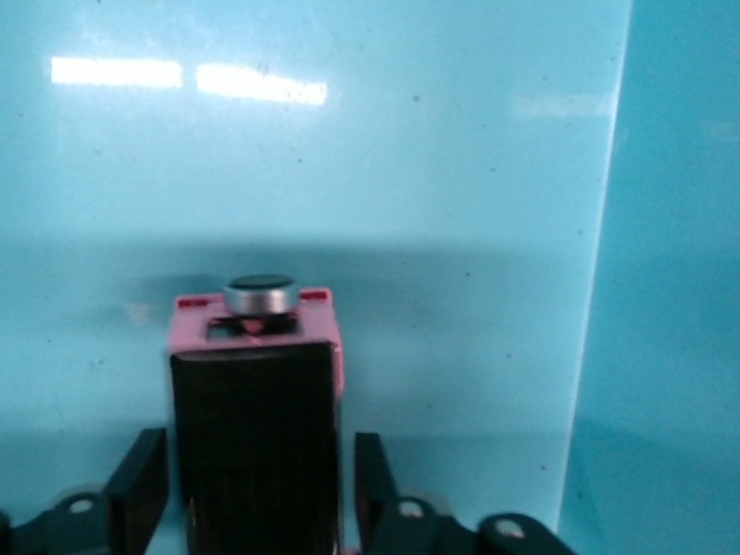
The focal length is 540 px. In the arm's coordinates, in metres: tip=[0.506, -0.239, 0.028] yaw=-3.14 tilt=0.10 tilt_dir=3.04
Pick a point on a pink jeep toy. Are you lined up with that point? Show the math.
Pink jeep toy: pixel (253, 459)
Going straight down, the gripper lands at: (263, 461)
Error right in the image ≈ -0.004 m
Error up in the image ≈ 0.016 m
Image right, in the arm's axes = (cos(yaw), sin(yaw)) = (cos(-3.14), sin(-3.14)) = (-1.000, -0.002)
Image up, in the arm's axes = (-sin(yaw), cos(yaw)) = (0.002, -1.000)
Move = error right * image right + error up * image up = -0.004 * (-1.000, -0.002) + 0.016 * (0.002, -1.000) = (0.004, -0.016) m
Target = tip + move = (0.506, -0.239) + (0.004, -0.016) = (0.510, -0.255) m
Distance to move = sqrt(0.004^2 + (-0.016)^2) = 0.016 m
Lined up (within 0.02 m)? 0.016 < 0.02, so yes
